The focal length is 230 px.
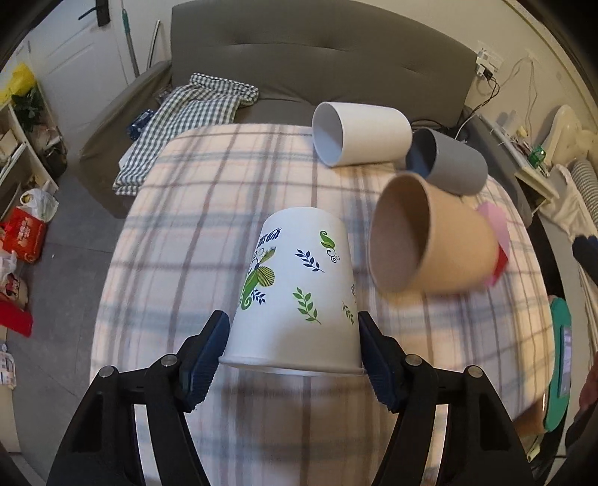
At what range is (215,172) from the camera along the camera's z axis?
22.4 centimetres

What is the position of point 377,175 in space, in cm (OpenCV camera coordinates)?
(10.2, -9.5, 24.6)

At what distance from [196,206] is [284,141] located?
0.137m

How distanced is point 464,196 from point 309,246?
29.1 cm

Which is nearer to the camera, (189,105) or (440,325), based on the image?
(440,325)

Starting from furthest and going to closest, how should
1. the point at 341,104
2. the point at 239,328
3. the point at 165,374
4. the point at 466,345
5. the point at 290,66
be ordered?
the point at 290,66, the point at 341,104, the point at 466,345, the point at 239,328, the point at 165,374

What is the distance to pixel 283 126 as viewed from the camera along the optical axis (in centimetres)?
27.4

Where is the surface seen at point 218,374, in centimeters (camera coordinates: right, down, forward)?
(-5.0, 8.2, 13.9)

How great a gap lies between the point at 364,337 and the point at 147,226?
20.4 centimetres

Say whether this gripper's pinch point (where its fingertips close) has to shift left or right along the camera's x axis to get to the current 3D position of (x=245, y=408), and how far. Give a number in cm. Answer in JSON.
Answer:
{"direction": "left", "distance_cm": 3.0}

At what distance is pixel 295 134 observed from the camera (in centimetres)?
26.7

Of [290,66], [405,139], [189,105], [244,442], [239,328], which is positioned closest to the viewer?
[239,328]

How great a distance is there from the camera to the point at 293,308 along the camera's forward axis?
0.086m

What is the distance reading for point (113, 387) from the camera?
5.2cm

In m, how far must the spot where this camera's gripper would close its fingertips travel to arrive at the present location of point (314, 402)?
0.069

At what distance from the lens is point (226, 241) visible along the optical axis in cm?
18.8

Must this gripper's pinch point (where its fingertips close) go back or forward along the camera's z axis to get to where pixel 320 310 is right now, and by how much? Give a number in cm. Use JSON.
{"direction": "back", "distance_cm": 4.4}

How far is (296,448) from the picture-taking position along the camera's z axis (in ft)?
0.385

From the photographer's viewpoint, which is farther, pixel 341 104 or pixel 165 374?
pixel 341 104

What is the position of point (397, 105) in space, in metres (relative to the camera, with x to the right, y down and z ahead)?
(0.405, -0.569, 0.665)

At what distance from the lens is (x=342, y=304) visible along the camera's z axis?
92 millimetres

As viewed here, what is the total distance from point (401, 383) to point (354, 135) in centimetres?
20.7

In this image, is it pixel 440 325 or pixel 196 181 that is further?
pixel 196 181

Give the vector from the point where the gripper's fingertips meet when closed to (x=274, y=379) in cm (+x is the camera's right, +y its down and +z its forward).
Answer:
(-1.1, 5.0, 1.0)

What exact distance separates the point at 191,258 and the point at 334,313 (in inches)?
5.33

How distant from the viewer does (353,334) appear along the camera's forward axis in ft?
0.291

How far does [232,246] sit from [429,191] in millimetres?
153
